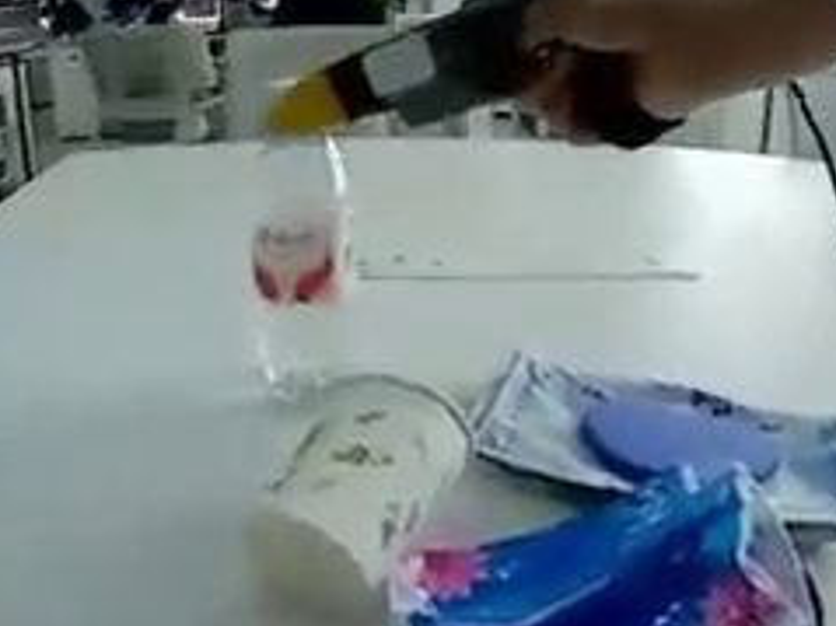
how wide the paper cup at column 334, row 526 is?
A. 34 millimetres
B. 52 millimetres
B. 52 millimetres
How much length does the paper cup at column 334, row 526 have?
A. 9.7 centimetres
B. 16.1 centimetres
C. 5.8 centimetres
A. 9.7 centimetres
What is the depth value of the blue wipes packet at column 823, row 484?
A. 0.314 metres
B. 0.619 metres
A. 0.314 metres
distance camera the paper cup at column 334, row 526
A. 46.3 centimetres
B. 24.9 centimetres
B. 24.9 centimetres
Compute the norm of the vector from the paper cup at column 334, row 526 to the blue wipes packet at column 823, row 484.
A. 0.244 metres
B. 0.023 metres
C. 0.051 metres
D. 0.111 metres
A. 0.244 metres
